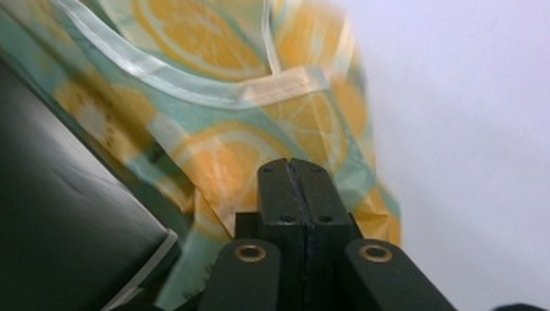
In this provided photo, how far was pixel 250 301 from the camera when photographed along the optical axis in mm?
57

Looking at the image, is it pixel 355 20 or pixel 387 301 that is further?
pixel 355 20

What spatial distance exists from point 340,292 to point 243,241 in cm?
2.2

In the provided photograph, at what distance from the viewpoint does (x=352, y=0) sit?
20.6 cm

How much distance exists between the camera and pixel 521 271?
14.2cm

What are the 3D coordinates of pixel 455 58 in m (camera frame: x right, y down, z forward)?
(0.088, -0.047, 0.191)

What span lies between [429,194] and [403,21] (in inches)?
3.79

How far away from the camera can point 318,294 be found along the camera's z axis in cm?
7.9

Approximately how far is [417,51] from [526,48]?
0.06 metres

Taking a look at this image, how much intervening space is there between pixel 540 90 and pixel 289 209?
164 mm

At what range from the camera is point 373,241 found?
75 millimetres

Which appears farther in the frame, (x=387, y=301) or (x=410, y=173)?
(x=410, y=173)

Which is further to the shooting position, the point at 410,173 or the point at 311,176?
the point at 410,173

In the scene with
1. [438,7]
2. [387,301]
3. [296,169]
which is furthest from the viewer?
[438,7]

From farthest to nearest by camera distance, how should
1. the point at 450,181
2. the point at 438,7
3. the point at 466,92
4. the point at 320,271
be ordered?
the point at 438,7
the point at 466,92
the point at 450,181
the point at 320,271

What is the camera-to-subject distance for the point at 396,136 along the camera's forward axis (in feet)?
0.55

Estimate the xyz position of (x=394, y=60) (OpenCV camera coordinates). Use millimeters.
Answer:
(57, -45, 187)

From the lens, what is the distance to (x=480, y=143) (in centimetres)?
16.8

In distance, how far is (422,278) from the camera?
0.208 feet

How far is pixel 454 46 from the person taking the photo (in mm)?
195

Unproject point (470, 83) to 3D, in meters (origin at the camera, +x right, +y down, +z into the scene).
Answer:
(0.091, -0.034, 0.184)

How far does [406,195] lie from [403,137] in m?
0.03

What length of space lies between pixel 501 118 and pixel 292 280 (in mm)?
143
